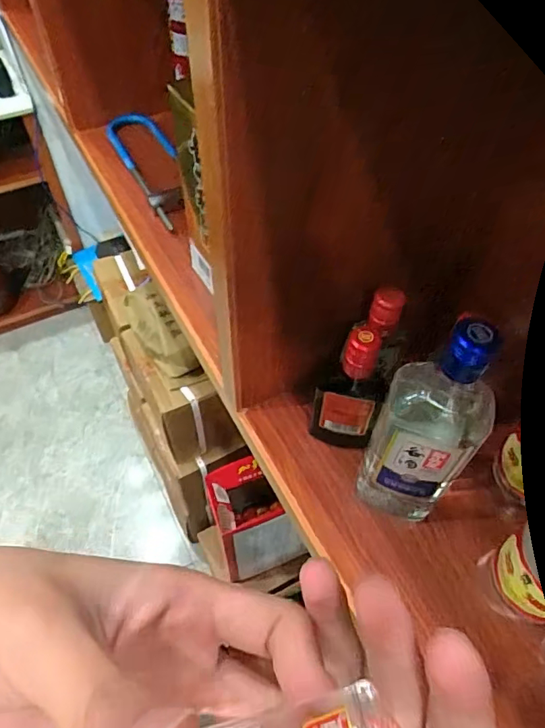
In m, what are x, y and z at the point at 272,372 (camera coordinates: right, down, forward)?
(0.000, 0.009, 0.541)

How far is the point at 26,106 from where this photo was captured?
1.45 meters

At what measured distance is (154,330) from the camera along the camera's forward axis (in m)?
0.94

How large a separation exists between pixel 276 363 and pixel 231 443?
0.57 m

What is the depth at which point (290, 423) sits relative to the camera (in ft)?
1.74

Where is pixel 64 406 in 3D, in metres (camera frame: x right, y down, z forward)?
(-0.776, 0.157, 1.851)

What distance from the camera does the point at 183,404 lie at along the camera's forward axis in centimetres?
93.9

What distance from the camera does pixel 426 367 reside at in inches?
14.16

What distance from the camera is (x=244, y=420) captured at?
535mm

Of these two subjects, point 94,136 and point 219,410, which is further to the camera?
point 219,410

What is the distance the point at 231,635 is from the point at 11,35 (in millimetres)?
1642

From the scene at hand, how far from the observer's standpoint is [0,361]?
1865mm

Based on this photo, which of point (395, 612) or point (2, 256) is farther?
point (2, 256)

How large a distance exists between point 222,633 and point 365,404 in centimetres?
30.0

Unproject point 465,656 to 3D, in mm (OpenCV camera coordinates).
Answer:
(52, 79, 133)

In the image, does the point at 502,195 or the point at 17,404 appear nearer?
the point at 502,195

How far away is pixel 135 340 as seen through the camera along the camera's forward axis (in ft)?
3.23

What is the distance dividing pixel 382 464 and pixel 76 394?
1662 millimetres

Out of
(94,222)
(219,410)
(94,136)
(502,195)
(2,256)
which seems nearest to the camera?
(502,195)

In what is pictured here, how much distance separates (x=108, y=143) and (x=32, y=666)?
2.842ft

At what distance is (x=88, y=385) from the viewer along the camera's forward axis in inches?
72.65

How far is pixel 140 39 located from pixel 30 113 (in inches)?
26.74

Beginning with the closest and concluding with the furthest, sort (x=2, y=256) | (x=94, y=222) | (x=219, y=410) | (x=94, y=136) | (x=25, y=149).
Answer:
(x=94, y=136)
(x=219, y=410)
(x=25, y=149)
(x=94, y=222)
(x=2, y=256)
